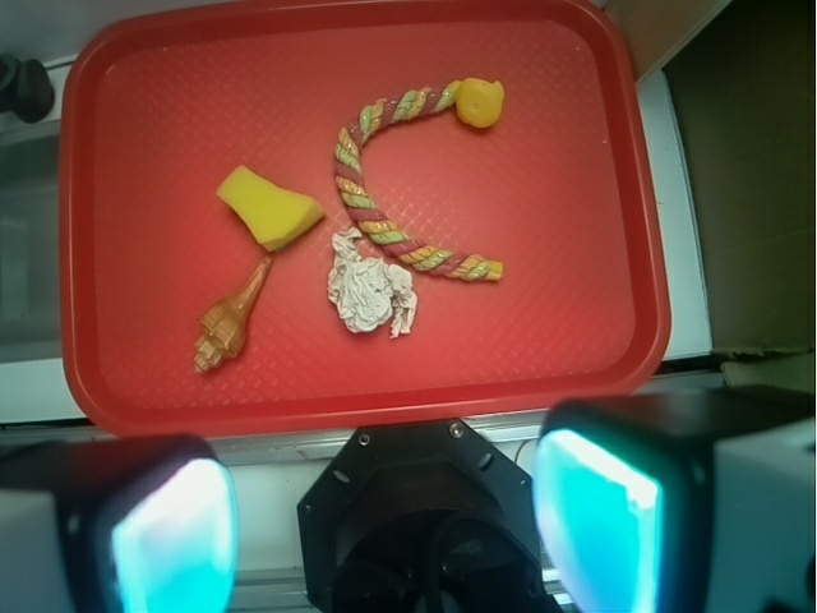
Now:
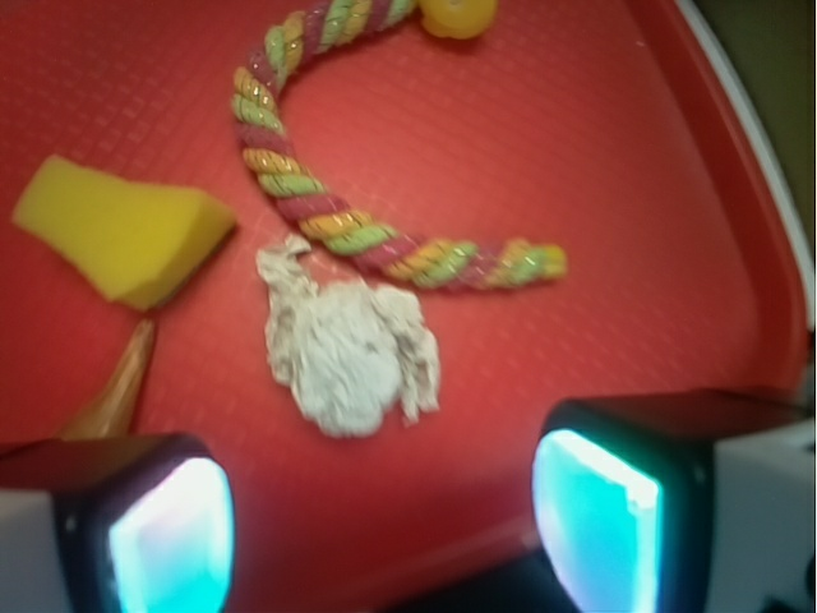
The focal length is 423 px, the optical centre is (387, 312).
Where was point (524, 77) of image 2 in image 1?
[512, 155]
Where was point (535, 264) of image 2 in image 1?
[482, 270]
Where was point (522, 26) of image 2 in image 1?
[521, 120]
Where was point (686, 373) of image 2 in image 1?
[569, 356]
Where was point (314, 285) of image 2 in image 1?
[359, 256]
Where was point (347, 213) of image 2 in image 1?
[384, 222]
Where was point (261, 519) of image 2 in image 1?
[305, 371]
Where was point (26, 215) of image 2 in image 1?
[224, 193]
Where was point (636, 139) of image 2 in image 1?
[578, 206]
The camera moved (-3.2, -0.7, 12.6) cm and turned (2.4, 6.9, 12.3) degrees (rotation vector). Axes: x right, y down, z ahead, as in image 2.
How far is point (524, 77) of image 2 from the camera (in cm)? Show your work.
Same point in image 1: (512, 155)
Lens distortion: too large to triangulate
Estimated depth ≈ 18.1 cm
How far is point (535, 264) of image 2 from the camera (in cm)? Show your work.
Same point in image 1: (482, 270)
Lens distortion: small
Corrected for the turn = (482, 270) rotated by (-2.4, -6.9, -12.3) degrees = (421, 275)
Parallax in x = 421 − 535 = -114 px
Pixels from centre = 421 − 387 = 34 px
Depth = (focal length × move right − pixels from centre × move ahead) ÷ parallax = (423 × (-3.2) − 34 × 12.6) ÷ (-114) = (-1353.6 − 428.4) ÷ (-114) = -1782 ÷ (-114) = 15.6 cm
